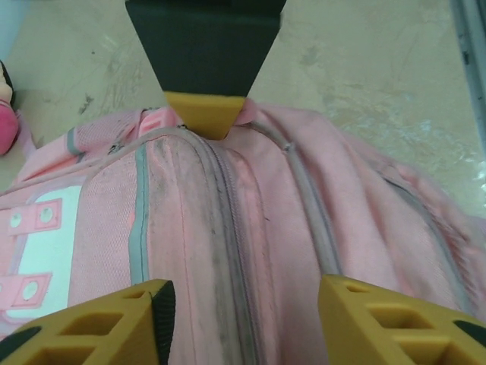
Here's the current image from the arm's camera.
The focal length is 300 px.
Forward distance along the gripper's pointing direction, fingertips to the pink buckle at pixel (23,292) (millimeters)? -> 84
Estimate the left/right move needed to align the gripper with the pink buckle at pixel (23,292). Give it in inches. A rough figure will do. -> left: 6
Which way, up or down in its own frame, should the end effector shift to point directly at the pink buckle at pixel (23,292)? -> down
